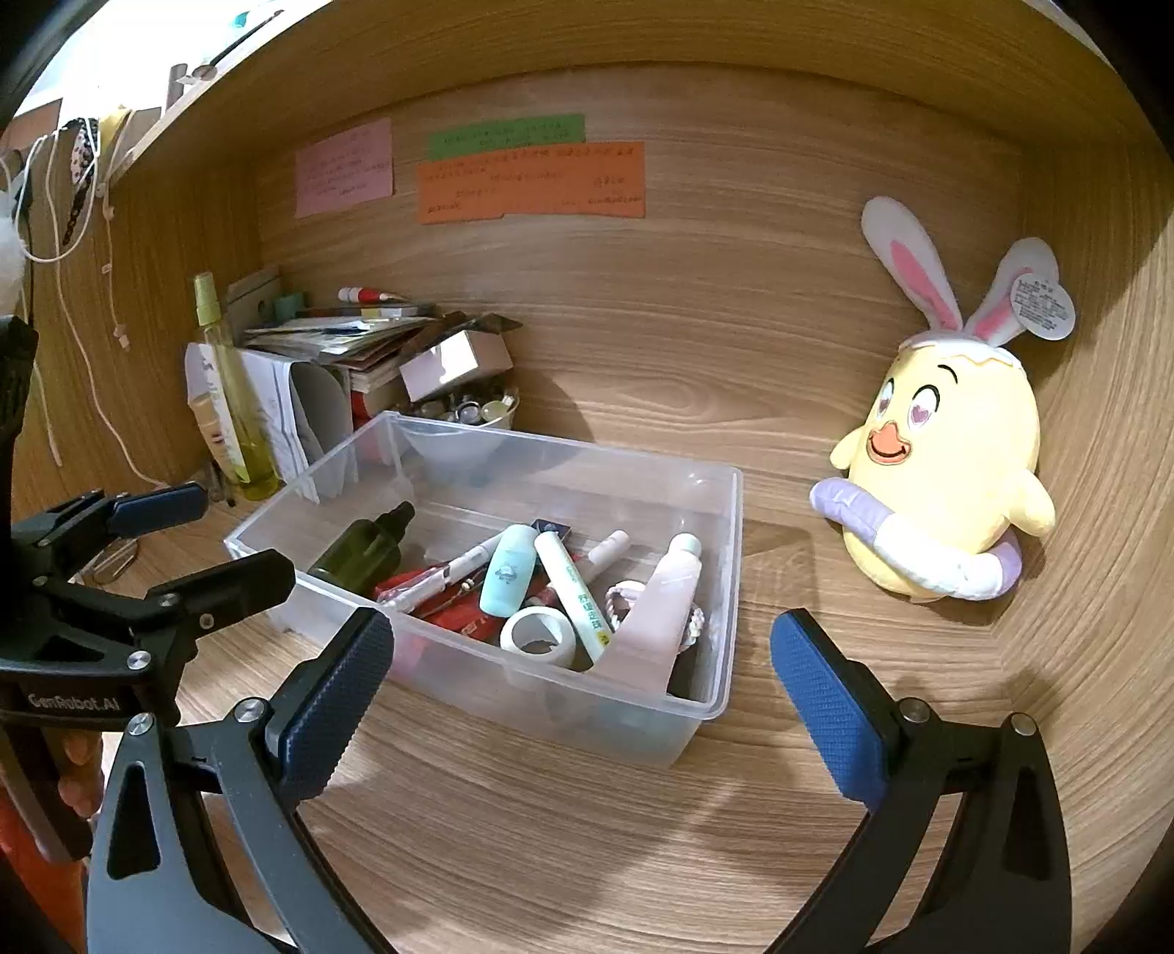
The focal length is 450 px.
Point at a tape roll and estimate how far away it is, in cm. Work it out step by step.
Location: (536, 627)
Edge pixels: (506, 622), (575, 644)
Apparent size = √((575 - 506)² + (644 - 622)²) = 72 px
True size ≈ 3.7 cm
Depth = focal length × true size / apparent size = 450 × 3.7 / 72 = 23.1 cm
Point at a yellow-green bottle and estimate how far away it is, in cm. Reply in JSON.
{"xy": [230, 389], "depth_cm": 30.0}
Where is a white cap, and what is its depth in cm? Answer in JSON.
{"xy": [682, 541], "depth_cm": 28.2}
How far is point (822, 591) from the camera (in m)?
0.271
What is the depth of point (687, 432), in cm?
39.1
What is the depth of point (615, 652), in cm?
18.7
